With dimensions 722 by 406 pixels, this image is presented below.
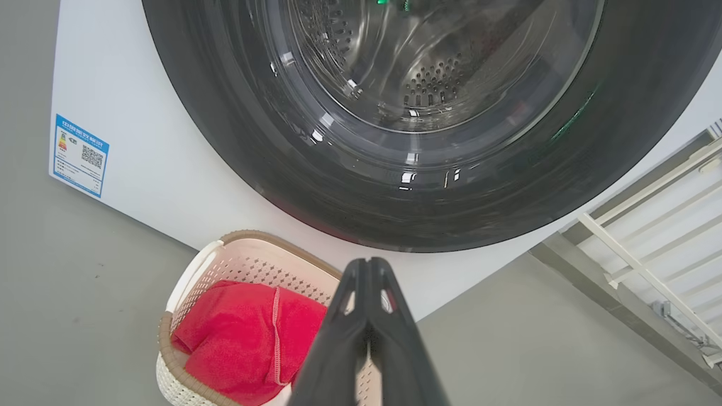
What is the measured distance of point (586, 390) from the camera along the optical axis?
38.95 inches

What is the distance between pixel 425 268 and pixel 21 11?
3.044 feet

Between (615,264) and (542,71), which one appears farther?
(615,264)

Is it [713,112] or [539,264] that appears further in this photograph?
[539,264]

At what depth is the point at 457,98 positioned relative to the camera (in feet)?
1.277

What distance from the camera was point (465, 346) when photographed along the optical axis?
808 millimetres

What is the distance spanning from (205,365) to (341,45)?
0.393 meters

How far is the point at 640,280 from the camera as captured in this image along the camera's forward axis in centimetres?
165.6

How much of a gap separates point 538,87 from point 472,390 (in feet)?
2.116

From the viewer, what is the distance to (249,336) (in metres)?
0.415

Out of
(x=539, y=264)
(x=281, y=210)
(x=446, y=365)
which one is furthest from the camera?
(x=539, y=264)

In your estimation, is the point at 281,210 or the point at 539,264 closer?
the point at 281,210

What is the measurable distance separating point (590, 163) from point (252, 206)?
15.98 inches

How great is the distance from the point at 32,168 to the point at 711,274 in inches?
94.56

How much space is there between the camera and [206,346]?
1.331ft

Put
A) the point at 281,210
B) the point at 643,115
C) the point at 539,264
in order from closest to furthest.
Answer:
the point at 643,115
the point at 281,210
the point at 539,264

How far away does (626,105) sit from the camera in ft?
1.010

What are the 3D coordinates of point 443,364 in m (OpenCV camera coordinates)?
(0.176, 0.345, 0.725)

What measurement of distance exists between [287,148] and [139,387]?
342 millimetres

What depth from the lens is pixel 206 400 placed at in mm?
323

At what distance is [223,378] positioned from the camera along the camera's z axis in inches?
15.40

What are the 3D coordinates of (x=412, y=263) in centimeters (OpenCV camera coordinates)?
(7.7, 9.1, 51.2)

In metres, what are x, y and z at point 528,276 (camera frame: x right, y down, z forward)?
(0.627, 0.277, 1.275)
